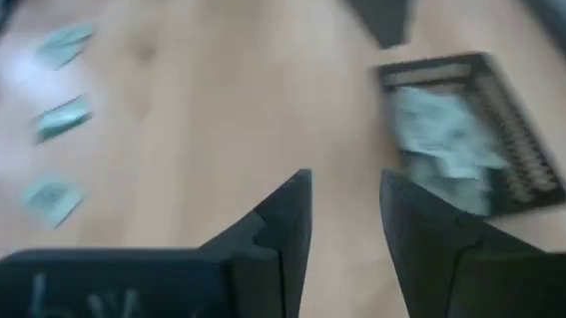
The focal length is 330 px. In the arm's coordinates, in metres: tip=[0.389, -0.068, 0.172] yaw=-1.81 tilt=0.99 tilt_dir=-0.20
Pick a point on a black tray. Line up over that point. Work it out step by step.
Black tray: at (527, 188)
Going straight down, the gripper lands at: (341, 296)
Error right in the picture ~ 0.155 m
Error up in the picture ~ 0.074 m
Picture right, in the arm's axes = (cos(yaw), sin(yaw)) = (cos(-1.81), sin(-1.81)) = (-0.237, -0.972)
Picture up, in the arm's axes = (-sin(yaw), cos(yaw)) = (0.972, -0.237)
Move = error right * picture right + error up * picture up = 0.155 * (-0.237, -0.972) + 0.074 * (0.972, -0.237) = (0.035, -0.168) m
New position = tip + move = (0.389, -0.068) + (0.035, -0.168) = (0.424, -0.236) m
Distance to move = sqrt(0.035**2 + (-0.168)**2) = 0.172 m
Lined up to begin with (within 0.02 m)? 0.172 >= 0.02, so no
